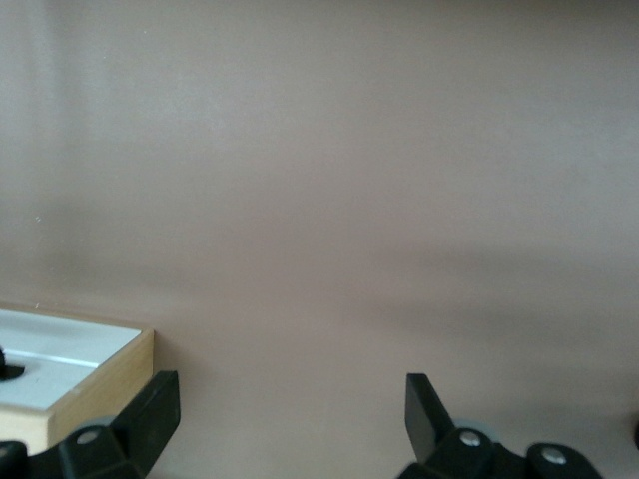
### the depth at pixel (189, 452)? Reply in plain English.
Pixel (189, 452) sits 60.3 cm from the camera.

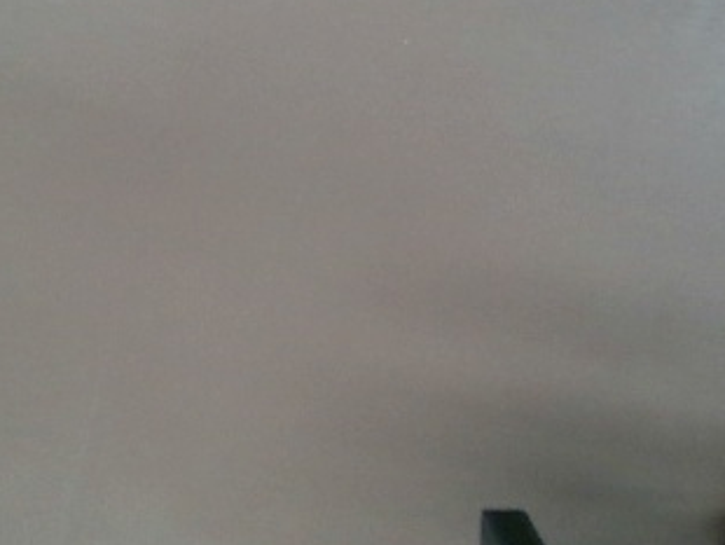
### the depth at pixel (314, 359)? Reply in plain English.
Pixel (314, 359) sits 59.0 cm from the camera.

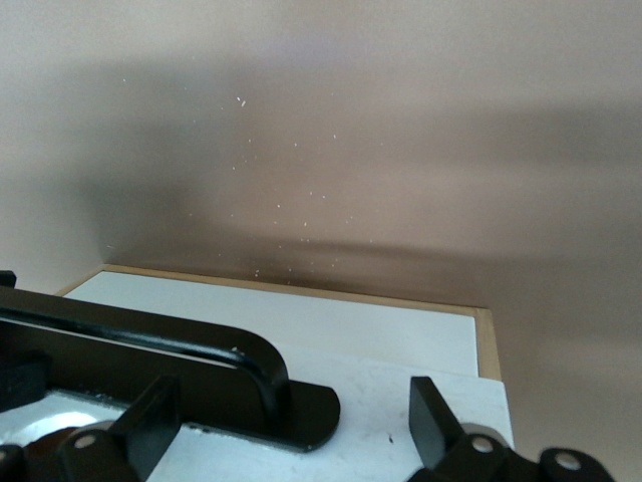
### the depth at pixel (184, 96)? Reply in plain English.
Pixel (184, 96) sits 26.6 cm from the camera.

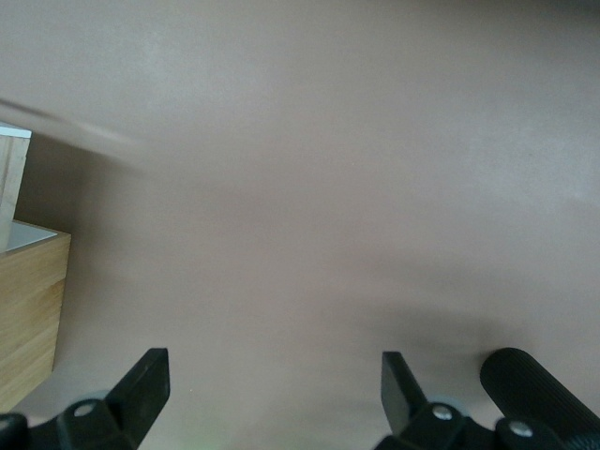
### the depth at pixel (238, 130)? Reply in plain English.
Pixel (238, 130) sits 52.9 cm from the camera.

